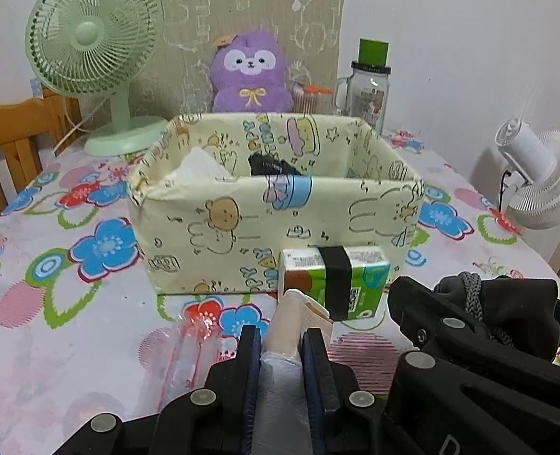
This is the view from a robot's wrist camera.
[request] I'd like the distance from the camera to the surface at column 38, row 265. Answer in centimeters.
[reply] 25.7 centimeters.
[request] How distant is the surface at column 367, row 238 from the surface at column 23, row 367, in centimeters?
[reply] 27.2 centimeters.
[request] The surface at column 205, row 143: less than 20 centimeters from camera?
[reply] No.
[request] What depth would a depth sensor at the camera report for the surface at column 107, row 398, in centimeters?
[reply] 16.3 centimeters.
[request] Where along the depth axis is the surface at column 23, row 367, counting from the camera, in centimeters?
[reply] 16.6 centimeters.
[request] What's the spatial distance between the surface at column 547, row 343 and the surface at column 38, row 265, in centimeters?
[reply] 37.6 centimeters.
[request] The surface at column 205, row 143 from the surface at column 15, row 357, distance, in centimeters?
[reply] 26.5 centimeters.
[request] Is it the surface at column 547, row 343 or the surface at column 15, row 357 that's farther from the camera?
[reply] The surface at column 15, row 357.
